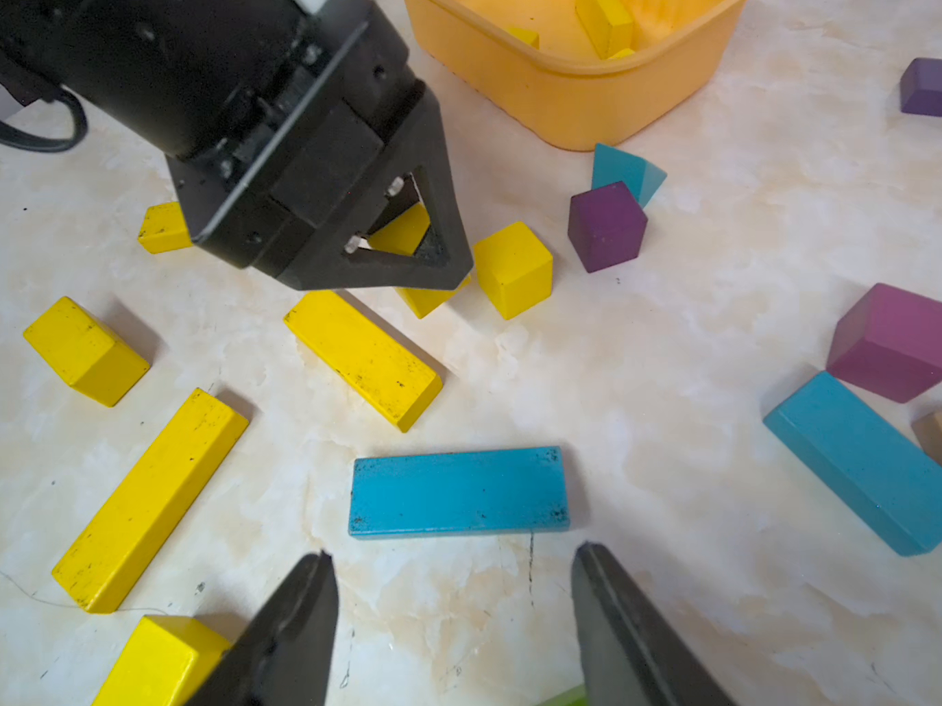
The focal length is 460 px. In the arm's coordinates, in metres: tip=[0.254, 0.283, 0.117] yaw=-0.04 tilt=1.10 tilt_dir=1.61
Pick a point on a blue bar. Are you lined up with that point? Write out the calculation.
Blue bar: at (456, 489)
Spot straight below the gripper: (495, 623)
Error right in the picture ~ -0.013 m
Error up in the picture ~ 0.044 m
Picture right, in the arm's axes = (cos(yaw), sin(yaw)) = (cos(-0.04), sin(-0.04)) = (0.999, -0.040)
Picture up, in the arm's axes = (-sin(yaw), cos(yaw)) = (0.040, 0.999)
Move = error right * picture right + error up * picture up = -0.013 * (0.999, -0.040) + 0.044 * (0.040, 0.999) = (-0.011, 0.044) m
Target = tip + move = (0.254, 0.283) + (-0.011, 0.044) = (0.243, 0.327) m
Length of the move = sqrt((-0.011)**2 + 0.044**2) = 0.045 m
Lined up (within 0.02 m)? 0.045 >= 0.02, so no
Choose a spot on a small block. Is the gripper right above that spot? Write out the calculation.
Small block: at (86, 349)
Spot straight below the gripper: (495, 623)
Error right in the picture ~ -0.208 m
Error up in the picture ~ 0.112 m
Picture right, in the arm's axes = (cos(yaw), sin(yaw)) = (cos(-0.04), sin(-0.04)) = (0.999, -0.040)
Picture up, in the arm's axes = (-sin(yaw), cos(yaw)) = (0.040, 0.999)
Move = error right * picture right + error up * picture up = -0.208 * (0.999, -0.040) + 0.112 * (0.040, 0.999) = (-0.203, 0.120) m
Target = tip + move = (0.254, 0.283) + (-0.203, 0.120) = (0.051, 0.403) m
Length of the move = sqrt((-0.203)**2 + 0.120**2) = 0.236 m
Lined up (within 0.02 m)? 0.236 >= 0.02, so no
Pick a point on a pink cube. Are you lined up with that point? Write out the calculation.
Pink cube: at (895, 338)
Spot straight below the gripper: (495, 623)
Error right in the picture ~ 0.165 m
Error up in the picture ~ 0.087 m
Picture right, in the arm's axes = (cos(yaw), sin(yaw)) = (cos(-0.04), sin(-0.04)) = (0.999, -0.040)
Picture up, in the arm's axes = (-sin(yaw), cos(yaw)) = (0.040, 0.999)
Move = error right * picture right + error up * picture up = 0.165 * (0.999, -0.040) + 0.087 * (0.040, 0.999) = (0.168, 0.080) m
Target = tip + move = (0.254, 0.283) + (0.168, 0.080) = (0.422, 0.363) m
Length of the move = sqrt(0.168**2 + 0.080**2) = 0.186 m
Lined up (within 0.02 m)? 0.186 >= 0.02, so no
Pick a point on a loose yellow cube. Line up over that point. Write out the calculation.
Loose yellow cube: at (513, 268)
Spot straight below the gripper: (495, 623)
Error right in the picture ~ 0.018 m
Error up in the picture ~ 0.136 m
Picture right, in the arm's axes = (cos(yaw), sin(yaw)) = (cos(-0.04), sin(-0.04)) = (0.999, -0.040)
Picture up, in the arm's axes = (-sin(yaw), cos(yaw)) = (0.040, 0.999)
Move = error right * picture right + error up * picture up = 0.018 * (0.999, -0.040) + 0.136 * (0.040, 0.999) = (0.023, 0.135) m
Target = tip + move = (0.254, 0.283) + (0.023, 0.135) = (0.277, 0.418) m
Length of the move = sqrt(0.023**2 + 0.135**2) = 0.137 m
Already lined up (within 0.02 m)? 0.137 >= 0.02, so no
